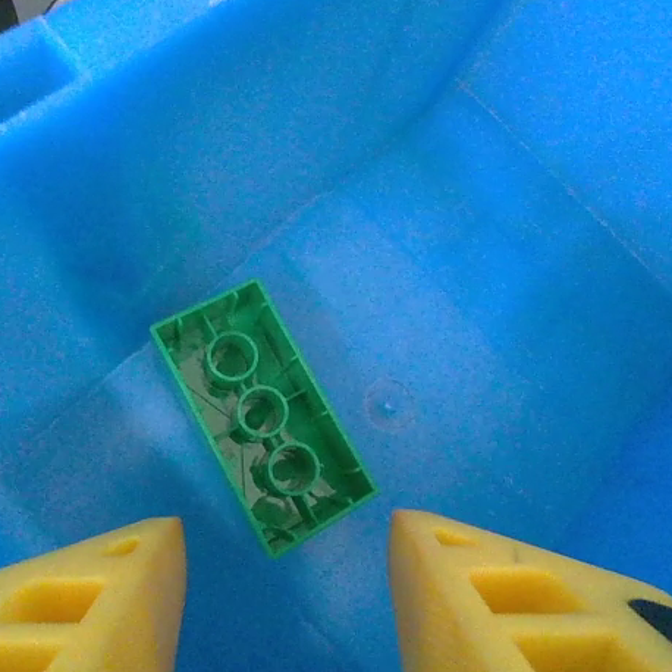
Measure longest side of the green brick. Tell me briefly.
It comes to about 64 mm.
Before I pick it up, is the green brick wider than 73 mm?
No.
What's the depth of the green brick in this frame? Tell me briefly.
Roughly 146 mm.
